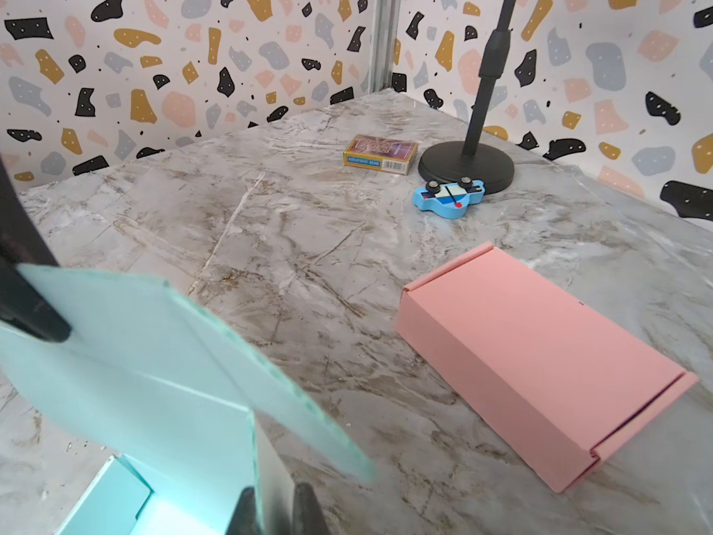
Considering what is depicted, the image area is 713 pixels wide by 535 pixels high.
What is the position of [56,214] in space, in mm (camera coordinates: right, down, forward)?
(-394, -67, 436)

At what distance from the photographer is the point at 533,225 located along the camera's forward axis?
0.471 metres

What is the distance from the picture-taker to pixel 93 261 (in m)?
0.376

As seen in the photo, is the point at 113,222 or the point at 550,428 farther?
the point at 113,222

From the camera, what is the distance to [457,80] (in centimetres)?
71.0

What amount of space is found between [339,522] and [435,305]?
157 mm

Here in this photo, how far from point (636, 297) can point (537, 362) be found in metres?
0.175

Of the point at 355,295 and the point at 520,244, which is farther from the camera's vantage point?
the point at 520,244

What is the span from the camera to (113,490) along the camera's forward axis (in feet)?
0.613

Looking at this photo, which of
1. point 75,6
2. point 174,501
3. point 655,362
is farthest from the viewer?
point 75,6

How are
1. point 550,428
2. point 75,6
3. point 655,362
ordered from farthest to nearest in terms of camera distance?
point 75,6, point 655,362, point 550,428

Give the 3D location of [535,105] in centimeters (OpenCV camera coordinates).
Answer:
(24.3, -21.4, 62.5)

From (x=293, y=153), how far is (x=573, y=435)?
47.4 cm

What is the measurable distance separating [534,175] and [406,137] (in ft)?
0.603

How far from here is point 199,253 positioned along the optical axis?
0.397 metres

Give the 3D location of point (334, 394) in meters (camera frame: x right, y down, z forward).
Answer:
(-0.020, 0.091, 0.291)

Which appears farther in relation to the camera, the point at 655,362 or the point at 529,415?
the point at 655,362

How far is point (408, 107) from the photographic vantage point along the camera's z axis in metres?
0.719

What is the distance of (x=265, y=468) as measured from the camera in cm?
7.8

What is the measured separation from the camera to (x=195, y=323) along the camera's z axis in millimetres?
63

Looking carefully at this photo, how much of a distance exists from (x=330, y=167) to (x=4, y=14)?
474mm

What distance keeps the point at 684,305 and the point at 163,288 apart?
1.493ft

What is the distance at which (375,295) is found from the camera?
372 millimetres
